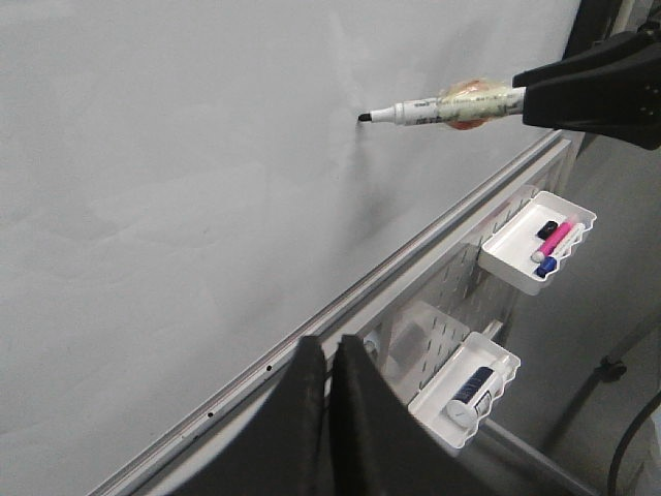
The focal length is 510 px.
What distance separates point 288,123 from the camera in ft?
0.872

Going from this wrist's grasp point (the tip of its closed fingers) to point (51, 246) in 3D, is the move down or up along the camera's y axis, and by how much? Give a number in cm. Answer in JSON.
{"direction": "up", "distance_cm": 2.6}

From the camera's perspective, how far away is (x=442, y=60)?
350 millimetres

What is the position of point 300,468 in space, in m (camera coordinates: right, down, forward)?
(-0.004, 0.031, 0.065)

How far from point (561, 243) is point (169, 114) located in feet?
1.917

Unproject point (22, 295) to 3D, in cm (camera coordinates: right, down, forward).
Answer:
(-11.0, 2.4, 18.4)

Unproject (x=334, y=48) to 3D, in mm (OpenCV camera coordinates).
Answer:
(1, -93, 266)

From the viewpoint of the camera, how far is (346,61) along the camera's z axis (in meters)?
0.278

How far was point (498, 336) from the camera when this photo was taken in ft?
3.035

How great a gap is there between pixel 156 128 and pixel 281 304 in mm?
160

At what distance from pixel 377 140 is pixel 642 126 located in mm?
150

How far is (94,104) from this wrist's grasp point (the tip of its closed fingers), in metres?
0.127

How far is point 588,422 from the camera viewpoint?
3.827 ft

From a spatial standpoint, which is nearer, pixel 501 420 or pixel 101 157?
pixel 101 157

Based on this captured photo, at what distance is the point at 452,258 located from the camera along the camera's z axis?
56.1 centimetres

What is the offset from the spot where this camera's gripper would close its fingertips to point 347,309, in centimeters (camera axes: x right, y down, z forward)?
(1.3, 3.1, 27.9)

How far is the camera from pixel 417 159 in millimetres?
387

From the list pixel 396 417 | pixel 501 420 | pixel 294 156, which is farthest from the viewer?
pixel 501 420

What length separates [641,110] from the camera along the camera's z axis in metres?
0.279

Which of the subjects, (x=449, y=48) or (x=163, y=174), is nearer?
(x=163, y=174)

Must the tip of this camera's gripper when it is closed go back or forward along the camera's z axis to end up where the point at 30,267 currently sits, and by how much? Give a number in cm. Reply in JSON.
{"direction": "forward", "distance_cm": 6.6}

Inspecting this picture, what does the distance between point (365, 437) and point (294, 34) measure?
21.0 centimetres

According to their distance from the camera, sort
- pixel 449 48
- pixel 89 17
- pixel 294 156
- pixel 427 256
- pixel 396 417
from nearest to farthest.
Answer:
pixel 396 417 < pixel 89 17 < pixel 294 156 < pixel 449 48 < pixel 427 256

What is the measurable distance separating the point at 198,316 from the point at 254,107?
11.0cm

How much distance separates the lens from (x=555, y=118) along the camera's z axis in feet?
0.955

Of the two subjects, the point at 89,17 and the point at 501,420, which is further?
the point at 501,420

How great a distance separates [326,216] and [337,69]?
9.6 centimetres
